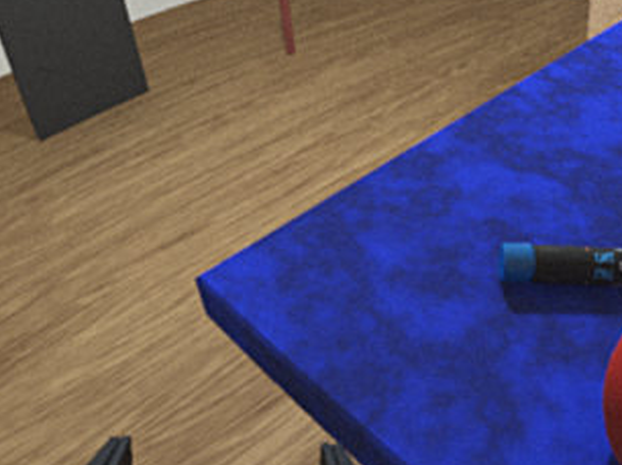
range to the surface at (164, 204) - 68 inches
range the surface at (164, 204) to the surface at (229, 188) - 9 inches
distance to the surface at (90, 143) minus distance to the marker at (608, 266) - 78 inches
